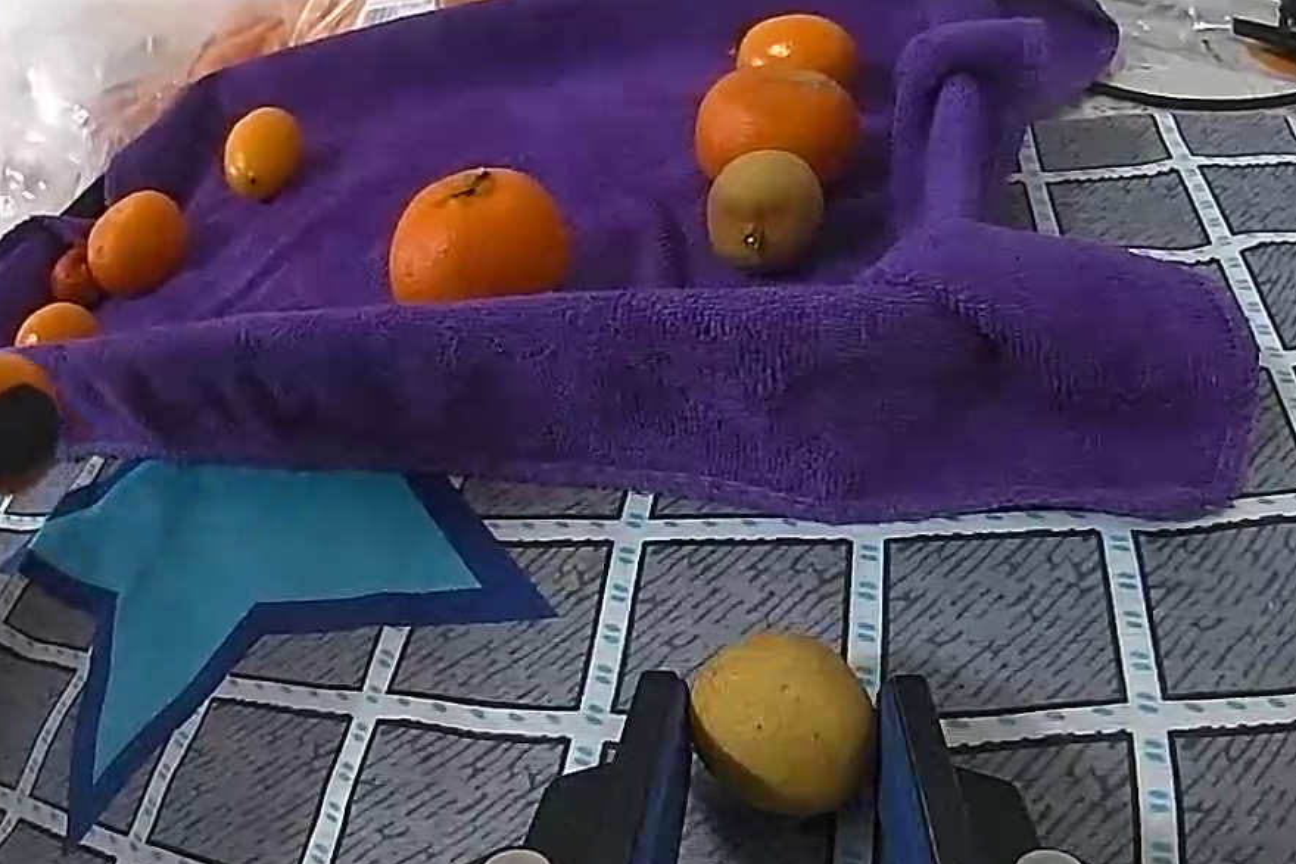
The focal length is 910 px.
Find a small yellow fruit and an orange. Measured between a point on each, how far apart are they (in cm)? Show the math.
Small yellow fruit: at (776, 701), depth ≈ 11.0 cm
Orange: at (473, 236), depth ≈ 18.1 cm
Offset in the image plane ≈ 10.2 cm
Depth offset = 18.1 - 11.0 = 7.1 cm
Straight-line distance = √(offset in the image plane² + depth offset²) = √(10.2² + 7.1²) = 12.4 cm
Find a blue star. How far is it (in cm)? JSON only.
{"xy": [187, 561], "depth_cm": 17.4}
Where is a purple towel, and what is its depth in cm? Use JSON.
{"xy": [949, 362], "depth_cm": 14.2}
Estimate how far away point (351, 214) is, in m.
0.26
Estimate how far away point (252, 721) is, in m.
0.14
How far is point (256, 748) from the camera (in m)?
0.14
